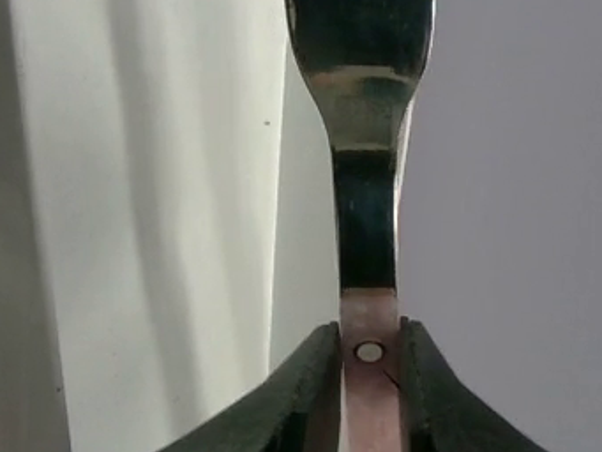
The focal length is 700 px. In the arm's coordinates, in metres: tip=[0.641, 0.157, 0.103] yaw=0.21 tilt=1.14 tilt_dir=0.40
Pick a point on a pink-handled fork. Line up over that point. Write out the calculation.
Pink-handled fork: at (364, 50)
Where the gripper would land: (164, 267)
Offset right in the picture ≈ 0.000 m
Offset up in the picture ≈ 0.064 m
Picture right, in the arm's axes = (cos(yaw), sin(yaw)) = (cos(0.21), sin(0.21)) = (0.978, 0.208)
Picture up, in the arm's axes = (-sin(yaw), cos(yaw)) = (-0.208, 0.978)
Move = offset right * picture right + offset up * picture up = 0.000 * (0.978, 0.208) + 0.064 * (-0.208, 0.978) = (-0.013, 0.063) m
New position = tip + move = (0.641, 0.157) + (-0.013, 0.063) = (0.628, 0.220) m
Distance to move = sqrt((-0.013)^2 + 0.063^2) = 0.064 m
Lined up before moving (within 0.02 m)? 0.064 >= 0.02, so no
